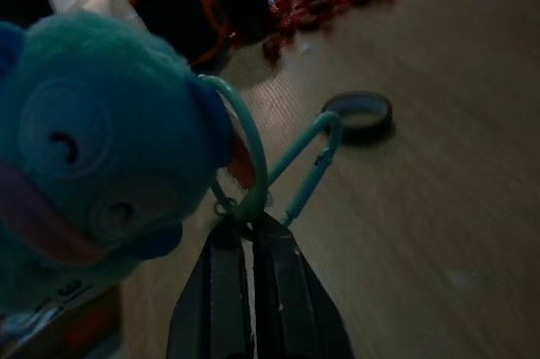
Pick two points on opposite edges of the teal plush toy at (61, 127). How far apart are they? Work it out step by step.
Physical span ≈ 7.1 cm
Opposite edges: (61, 15), (61, 284)
Apparent span = 284 - 15 = 269 px
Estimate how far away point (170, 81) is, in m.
0.098
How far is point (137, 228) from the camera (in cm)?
10.6
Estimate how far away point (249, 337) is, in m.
0.069
